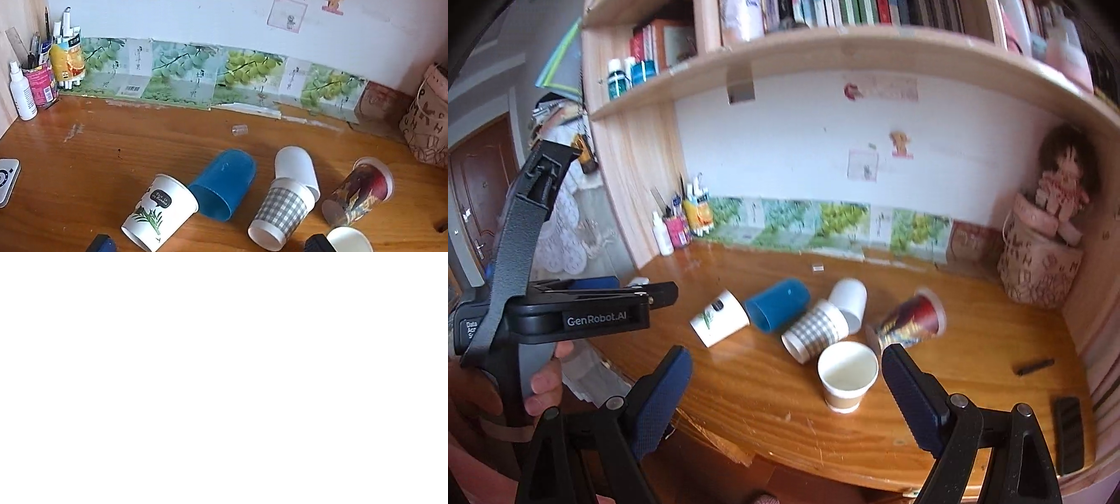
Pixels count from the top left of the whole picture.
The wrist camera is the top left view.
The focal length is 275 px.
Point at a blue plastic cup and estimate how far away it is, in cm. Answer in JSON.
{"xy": [223, 184], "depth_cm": 35.8}
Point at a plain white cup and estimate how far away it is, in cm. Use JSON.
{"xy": [296, 166], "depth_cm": 39.6}
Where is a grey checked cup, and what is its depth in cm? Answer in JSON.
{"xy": [279, 214], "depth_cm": 33.3}
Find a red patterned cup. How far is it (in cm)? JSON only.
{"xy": [359, 190], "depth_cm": 36.3}
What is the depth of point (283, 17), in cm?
49.3
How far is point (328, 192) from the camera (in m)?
0.439
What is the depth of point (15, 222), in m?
0.333
